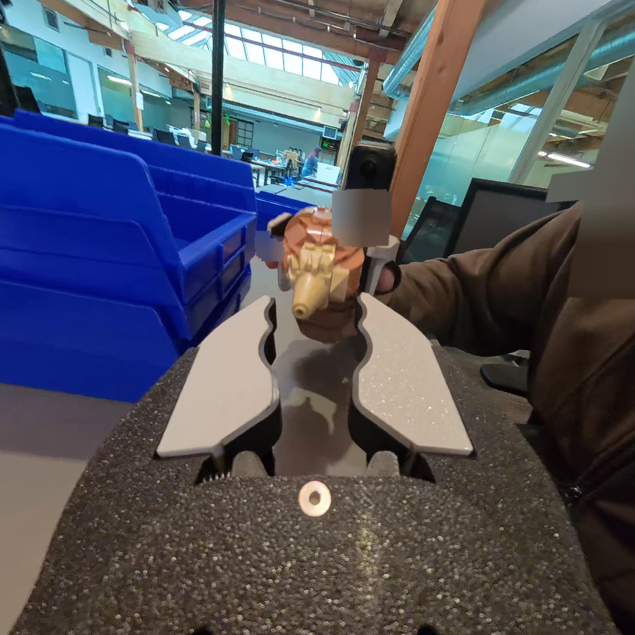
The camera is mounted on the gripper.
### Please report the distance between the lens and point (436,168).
4.094m

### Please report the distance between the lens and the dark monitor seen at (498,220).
0.735m

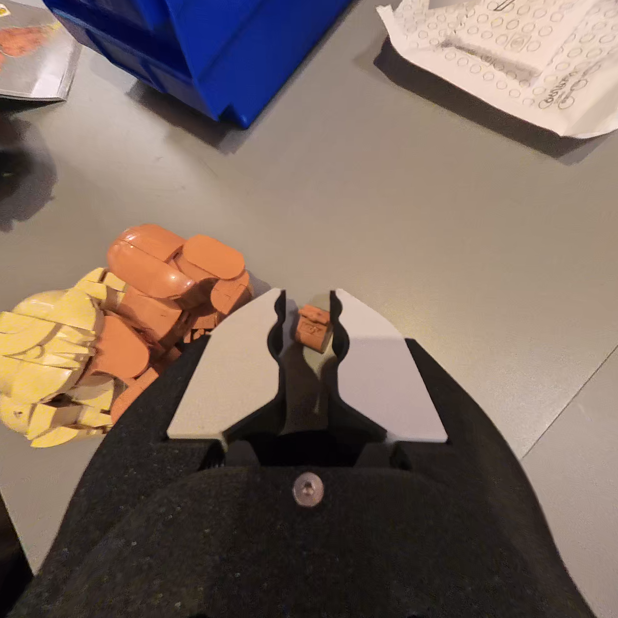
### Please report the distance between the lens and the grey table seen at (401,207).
0.159m

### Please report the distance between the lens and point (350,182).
0.171m

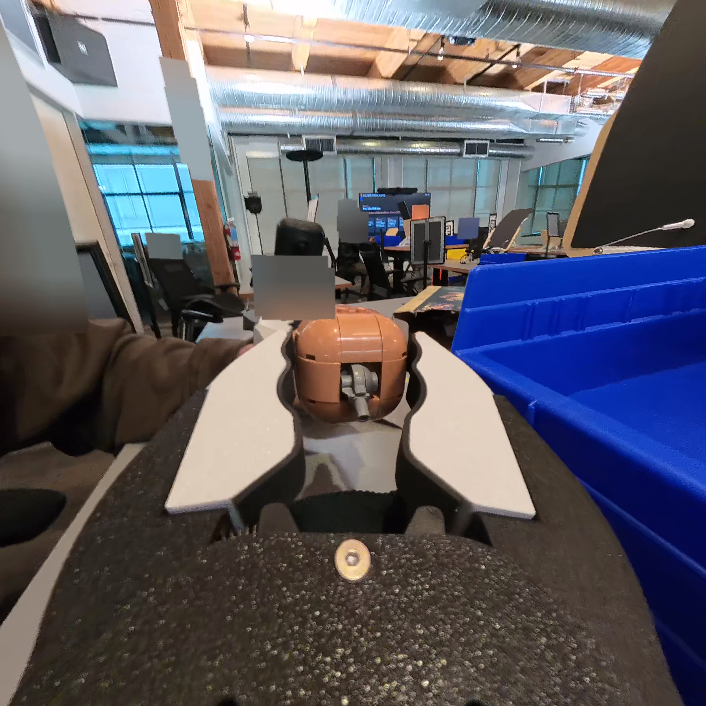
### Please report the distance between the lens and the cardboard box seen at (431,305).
0.527m

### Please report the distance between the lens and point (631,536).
0.102m

